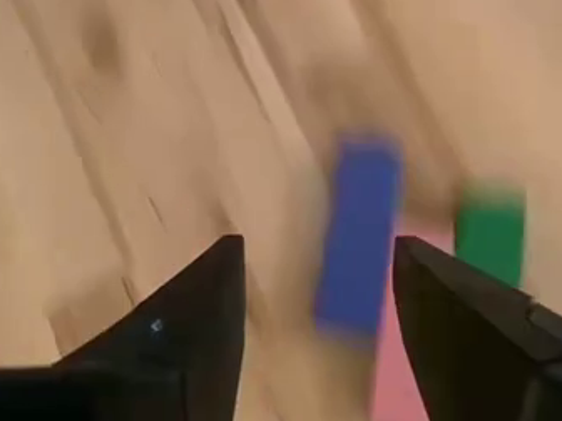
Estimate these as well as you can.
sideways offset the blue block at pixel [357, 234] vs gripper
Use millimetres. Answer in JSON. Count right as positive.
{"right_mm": 18}
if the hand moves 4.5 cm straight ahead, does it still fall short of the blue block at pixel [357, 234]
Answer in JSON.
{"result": true}
